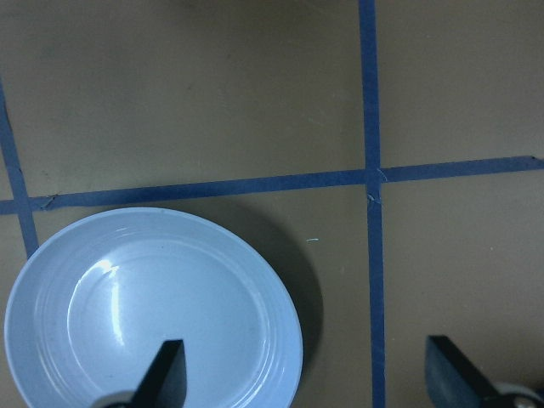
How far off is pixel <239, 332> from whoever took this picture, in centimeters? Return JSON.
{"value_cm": 28.3}
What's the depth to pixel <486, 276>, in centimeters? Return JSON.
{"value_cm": 27.8}
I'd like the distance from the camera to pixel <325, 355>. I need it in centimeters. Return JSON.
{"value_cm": 29.1}
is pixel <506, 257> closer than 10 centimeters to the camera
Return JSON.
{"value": false}
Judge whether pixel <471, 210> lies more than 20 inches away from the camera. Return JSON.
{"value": false}
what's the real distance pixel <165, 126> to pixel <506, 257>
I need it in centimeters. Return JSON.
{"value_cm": 24.8}
